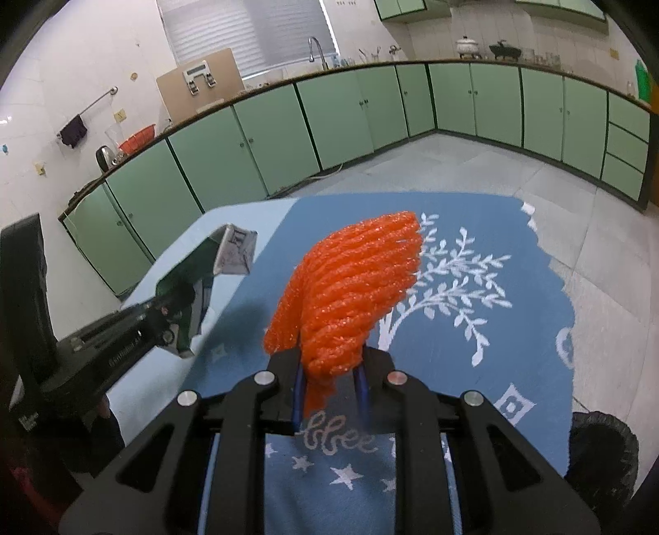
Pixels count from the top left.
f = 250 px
Question: Distance of the spot at pixel x=382, y=123 relative to the spot at pixel x=433, y=174? Measure in millimetres. Digits only.
Answer: 688

Question: Distance of the spot at pixel x=236, y=466 relative to the spot at pixel x=314, y=182? Measure in millimetres. Digits only.
Answer: 1858

Question: Distance of the spot at pixel x=137, y=151 relative to the spot at pixel x=455, y=385? Measure in millimetres. Digits only.
Answer: 1628

Question: Work out whether the spot at pixel x=137, y=151 or the spot at pixel x=382, y=123 is the more distant one.
Answer: spot at pixel x=382, y=123

